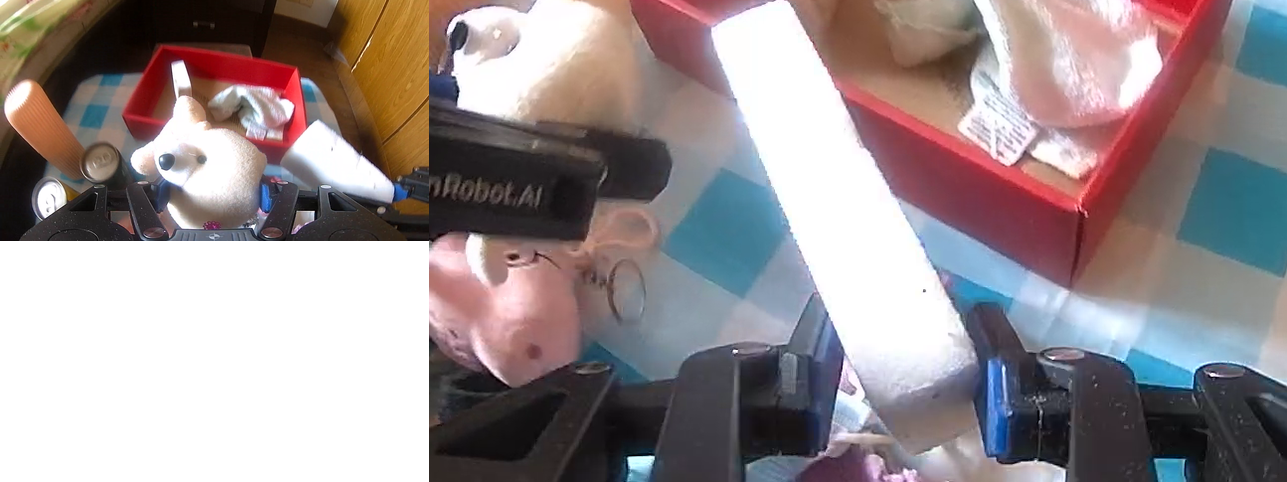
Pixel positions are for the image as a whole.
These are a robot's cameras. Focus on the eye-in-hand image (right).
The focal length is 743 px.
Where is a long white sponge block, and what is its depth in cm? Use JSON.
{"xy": [835, 191], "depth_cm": 12.4}
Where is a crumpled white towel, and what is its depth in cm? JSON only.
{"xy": [1053, 52], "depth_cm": 32.3}
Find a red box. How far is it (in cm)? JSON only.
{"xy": [1053, 152], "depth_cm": 33.8}
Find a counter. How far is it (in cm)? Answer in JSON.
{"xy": [1272, 211], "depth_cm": 31.1}
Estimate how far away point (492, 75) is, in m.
0.175
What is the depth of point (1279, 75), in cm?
35.5
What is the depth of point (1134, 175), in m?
0.321
